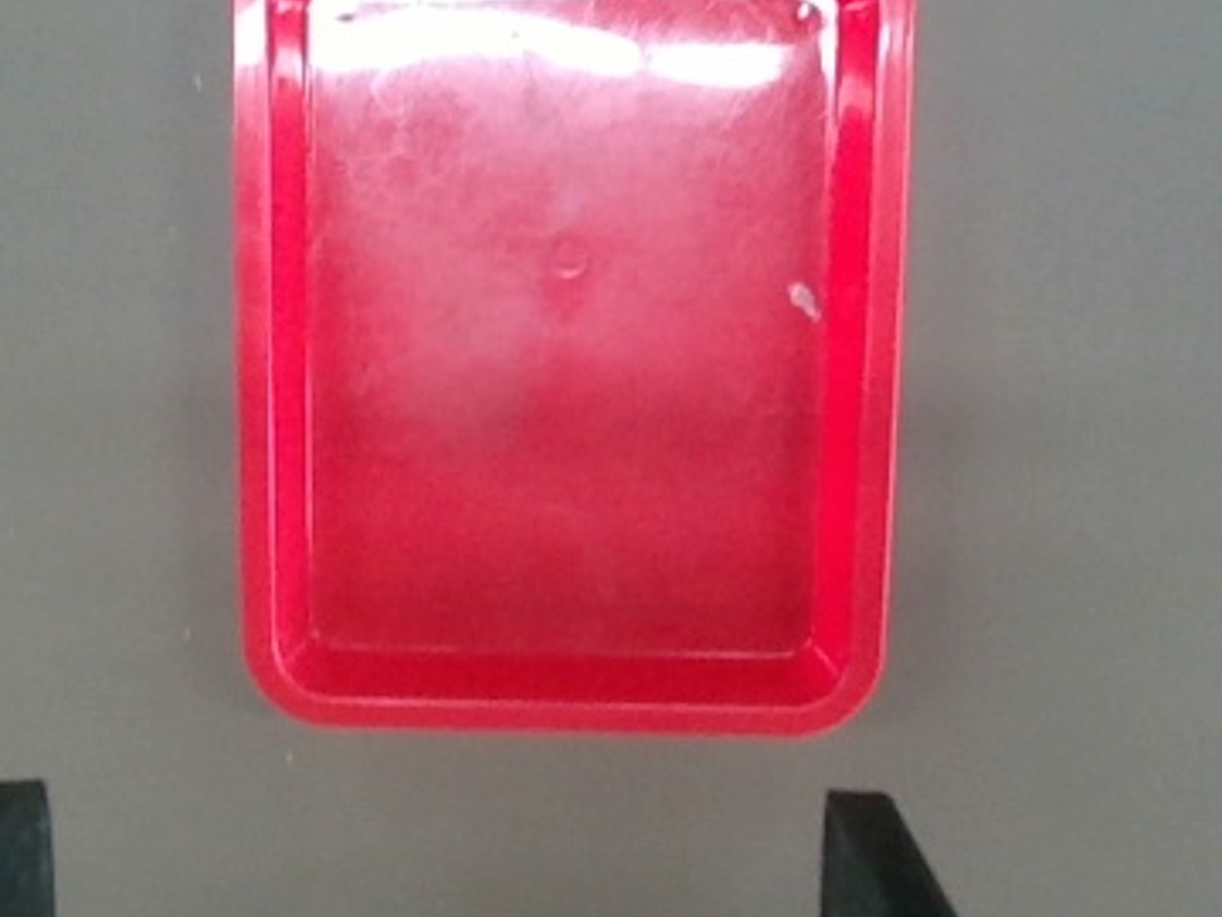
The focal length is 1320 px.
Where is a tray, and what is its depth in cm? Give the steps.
Pixel: (571, 157)
Endpoints: (242, 319), (897, 319)
Size in the image = 897 - 242 = 655 px
Actual size ~ 26.4 cm
Distance from the camera = focal length * actual size / size in the image = 1320 * 26.4 / 655 = 53.2 cm
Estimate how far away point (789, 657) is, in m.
0.568
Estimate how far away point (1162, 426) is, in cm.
55.5
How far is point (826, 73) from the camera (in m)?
0.538
